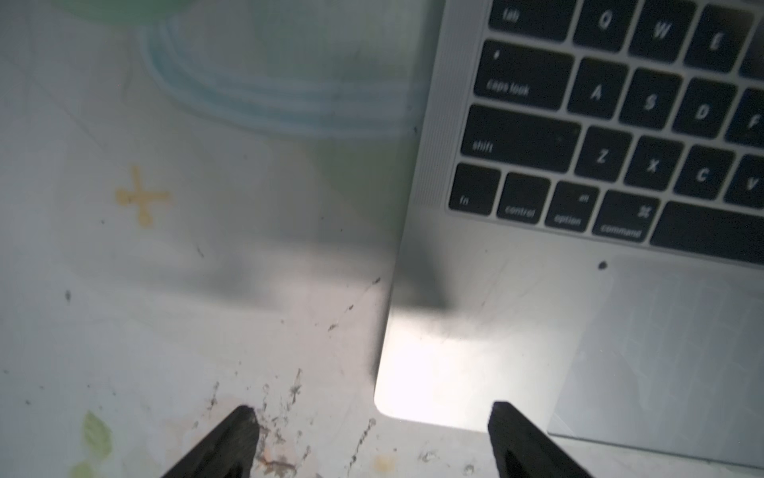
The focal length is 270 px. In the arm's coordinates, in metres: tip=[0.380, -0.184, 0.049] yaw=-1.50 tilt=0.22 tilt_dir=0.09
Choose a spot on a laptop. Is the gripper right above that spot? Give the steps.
Laptop: at (474, 363)
Going straight down, the gripper lands at: (374, 349)
Error right in the picture ~ 0.046 m
Error up in the picture ~ -0.003 m
Picture right, in the arm's axes = (cos(yaw), sin(yaw)) = (cos(-1.50), sin(-1.50)) = (0.071, -0.997)
Picture up, in the arm's axes = (-sin(yaw), cos(yaw)) = (0.997, 0.071)
Move = error right * picture right + error up * picture up = 0.046 * (0.071, -0.997) + (-0.003) * (0.997, 0.071) = (0.000, -0.046) m
New position = tip + move = (0.380, -0.184) + (0.000, -0.046) = (0.380, -0.230) m
Distance to move = sqrt(0.000**2 + (-0.046)**2) = 0.046 m
Lined up (within 0.02 m)? 0.046 >= 0.02, so no
